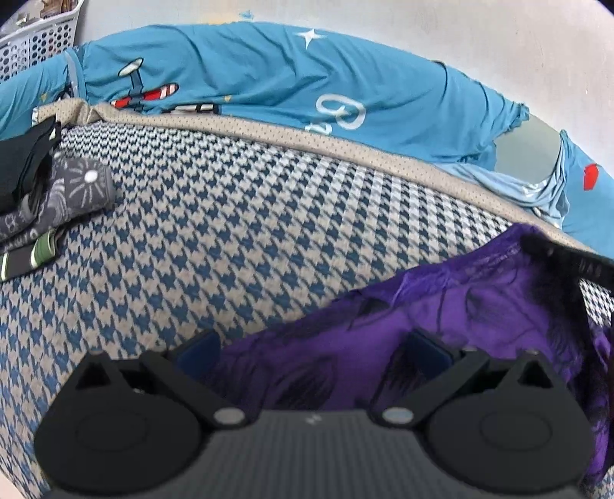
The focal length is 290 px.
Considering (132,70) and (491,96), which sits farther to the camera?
(132,70)

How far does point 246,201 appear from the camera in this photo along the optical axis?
0.979 feet

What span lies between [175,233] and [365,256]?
18.7 centimetres

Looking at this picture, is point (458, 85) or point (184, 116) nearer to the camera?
point (458, 85)

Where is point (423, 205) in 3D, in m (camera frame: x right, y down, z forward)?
(0.141, -0.075, 0.341)

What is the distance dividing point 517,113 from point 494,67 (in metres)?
0.105

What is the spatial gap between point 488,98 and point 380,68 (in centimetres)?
17.3

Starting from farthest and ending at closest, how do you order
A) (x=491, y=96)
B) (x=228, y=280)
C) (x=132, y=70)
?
(x=132, y=70), (x=491, y=96), (x=228, y=280)

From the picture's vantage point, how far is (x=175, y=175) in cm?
30.6

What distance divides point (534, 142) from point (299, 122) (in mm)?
384

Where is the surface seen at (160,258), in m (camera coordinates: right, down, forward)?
(-0.139, -0.005, 0.235)

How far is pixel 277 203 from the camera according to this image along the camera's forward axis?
303 millimetres

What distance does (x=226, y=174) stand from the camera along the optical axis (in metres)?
0.321

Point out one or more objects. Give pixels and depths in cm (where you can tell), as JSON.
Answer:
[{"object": "crumpled blue printed sheet", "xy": [288, 77], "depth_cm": 35.0}, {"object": "houndstooth bed cover", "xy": [230, 237], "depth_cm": 26.5}, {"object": "white perforated basket", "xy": [34, 39]}]

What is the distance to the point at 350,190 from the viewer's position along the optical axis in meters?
0.335

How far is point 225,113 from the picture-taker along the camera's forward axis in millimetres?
378

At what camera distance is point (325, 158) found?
14.99 inches

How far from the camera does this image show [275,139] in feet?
1.249
